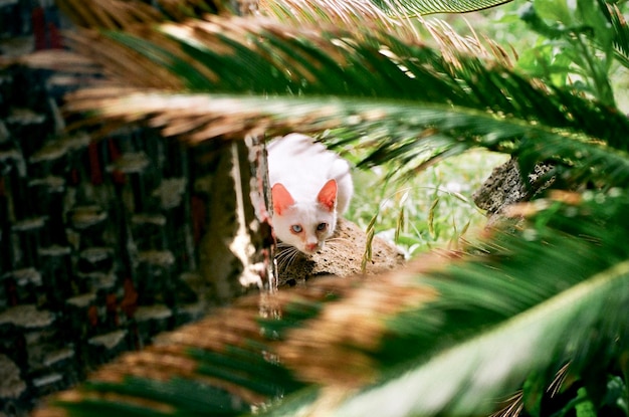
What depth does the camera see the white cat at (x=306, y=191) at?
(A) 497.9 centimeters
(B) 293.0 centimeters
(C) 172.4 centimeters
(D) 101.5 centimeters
C
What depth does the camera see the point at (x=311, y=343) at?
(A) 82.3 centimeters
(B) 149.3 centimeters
A
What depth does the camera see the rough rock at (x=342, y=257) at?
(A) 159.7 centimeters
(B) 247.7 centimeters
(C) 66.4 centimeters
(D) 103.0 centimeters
A
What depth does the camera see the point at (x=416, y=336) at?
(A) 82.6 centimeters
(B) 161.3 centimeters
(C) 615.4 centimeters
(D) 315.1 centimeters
A
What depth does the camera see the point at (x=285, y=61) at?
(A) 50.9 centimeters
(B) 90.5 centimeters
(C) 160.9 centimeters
B
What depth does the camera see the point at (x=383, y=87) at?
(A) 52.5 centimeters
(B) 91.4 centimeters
B
